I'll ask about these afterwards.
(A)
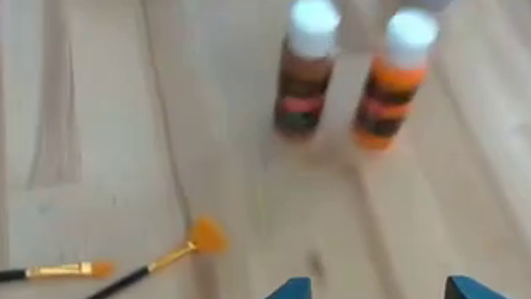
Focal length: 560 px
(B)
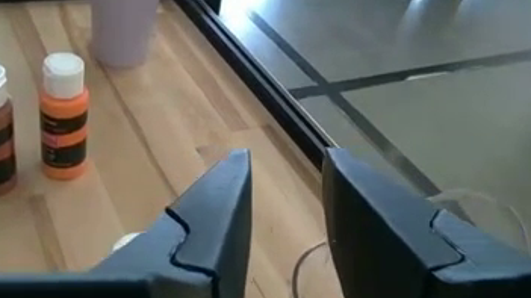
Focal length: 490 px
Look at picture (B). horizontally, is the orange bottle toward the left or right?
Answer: left
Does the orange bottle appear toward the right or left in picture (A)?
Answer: right
